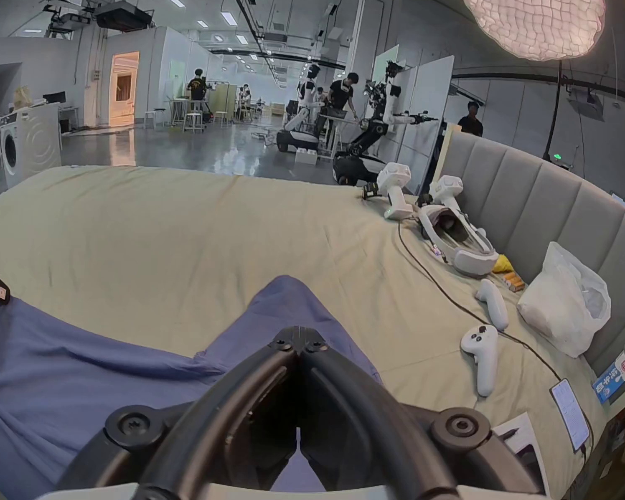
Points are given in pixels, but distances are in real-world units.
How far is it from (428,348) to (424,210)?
48.5 cm

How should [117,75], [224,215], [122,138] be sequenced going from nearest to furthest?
[224,215], [122,138], [117,75]

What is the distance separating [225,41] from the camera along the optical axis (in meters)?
4.79

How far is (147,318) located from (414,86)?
3.69 meters

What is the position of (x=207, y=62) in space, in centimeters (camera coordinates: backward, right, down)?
(-494.7, -302.8, -539.6)

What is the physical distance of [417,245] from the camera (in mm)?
631

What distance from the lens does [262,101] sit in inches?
216.68

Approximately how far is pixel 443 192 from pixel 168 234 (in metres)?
0.89

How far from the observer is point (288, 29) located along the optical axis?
482.7 centimetres

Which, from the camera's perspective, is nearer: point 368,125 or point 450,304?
point 450,304

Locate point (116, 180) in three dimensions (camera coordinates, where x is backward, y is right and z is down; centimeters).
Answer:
(-63.8, -71.0, -23.5)

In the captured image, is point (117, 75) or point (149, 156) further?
point (117, 75)

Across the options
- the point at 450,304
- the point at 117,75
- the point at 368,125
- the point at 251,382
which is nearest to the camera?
the point at 251,382

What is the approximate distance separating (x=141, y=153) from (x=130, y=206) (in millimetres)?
3276

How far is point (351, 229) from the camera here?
637mm

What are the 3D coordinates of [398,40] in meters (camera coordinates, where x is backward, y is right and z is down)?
(-4.293, 2.381, -5.400)

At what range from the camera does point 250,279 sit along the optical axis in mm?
401

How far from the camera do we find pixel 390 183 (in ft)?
2.54

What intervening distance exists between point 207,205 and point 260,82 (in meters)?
6.59

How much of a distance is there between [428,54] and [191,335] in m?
7.65

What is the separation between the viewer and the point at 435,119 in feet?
6.73

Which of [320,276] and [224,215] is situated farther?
[224,215]

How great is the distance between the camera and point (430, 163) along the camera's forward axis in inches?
91.93
